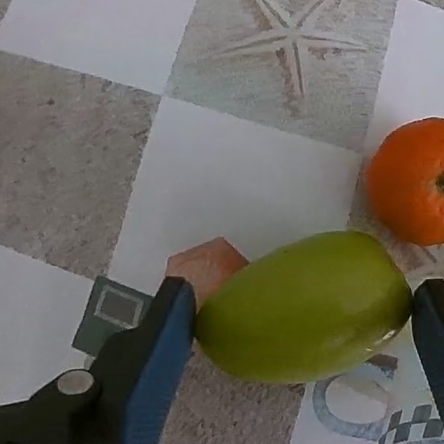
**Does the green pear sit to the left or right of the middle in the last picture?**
right

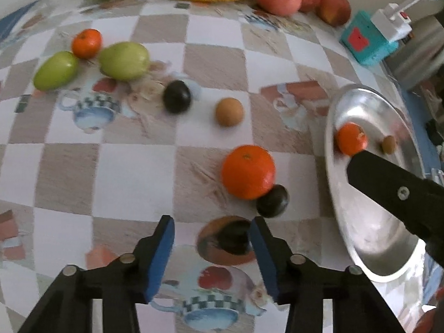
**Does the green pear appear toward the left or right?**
left

